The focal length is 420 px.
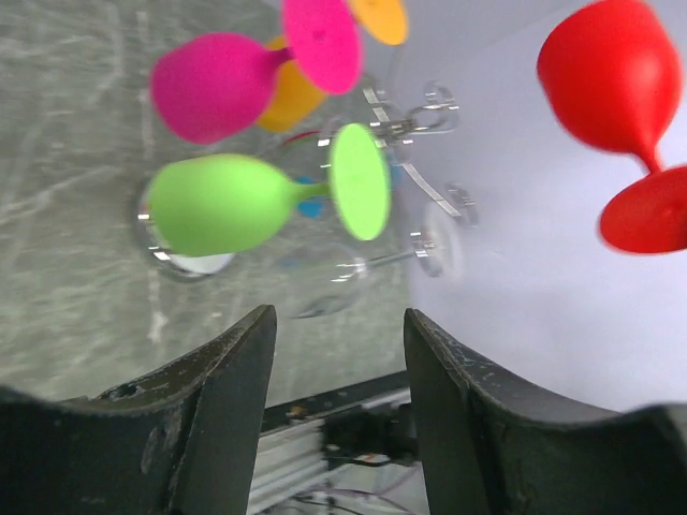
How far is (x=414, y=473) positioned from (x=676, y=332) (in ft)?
1.817

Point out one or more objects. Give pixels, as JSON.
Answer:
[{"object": "red glass", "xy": [612, 70]}]

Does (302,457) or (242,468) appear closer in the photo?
(242,468)

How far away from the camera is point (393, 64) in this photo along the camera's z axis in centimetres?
98.6

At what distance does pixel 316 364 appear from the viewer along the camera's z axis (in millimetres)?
675

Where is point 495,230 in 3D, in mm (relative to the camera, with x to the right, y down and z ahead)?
(323, -64, 883)

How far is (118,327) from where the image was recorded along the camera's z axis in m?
0.453

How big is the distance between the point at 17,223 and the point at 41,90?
0.150m

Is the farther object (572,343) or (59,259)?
(572,343)

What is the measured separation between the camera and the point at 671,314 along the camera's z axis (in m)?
0.693

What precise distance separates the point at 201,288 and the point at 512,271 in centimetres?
61.8

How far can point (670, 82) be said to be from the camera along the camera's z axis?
250 mm

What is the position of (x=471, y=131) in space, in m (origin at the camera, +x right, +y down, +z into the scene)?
(0.288, -0.287, 0.927)

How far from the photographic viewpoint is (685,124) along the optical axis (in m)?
0.695

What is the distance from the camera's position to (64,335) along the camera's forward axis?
412 mm

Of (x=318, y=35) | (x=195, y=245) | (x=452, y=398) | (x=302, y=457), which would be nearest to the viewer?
(x=452, y=398)

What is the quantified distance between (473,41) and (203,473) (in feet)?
3.368

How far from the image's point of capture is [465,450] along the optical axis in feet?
0.234
